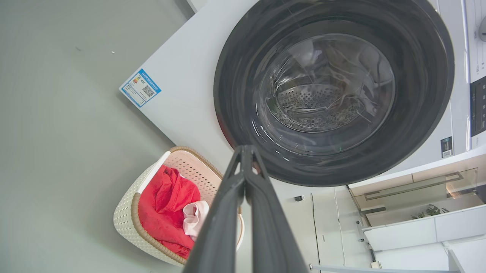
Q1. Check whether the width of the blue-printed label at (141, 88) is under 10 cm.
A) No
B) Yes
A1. B

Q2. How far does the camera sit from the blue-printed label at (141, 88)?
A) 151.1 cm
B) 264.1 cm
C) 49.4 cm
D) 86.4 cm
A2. C

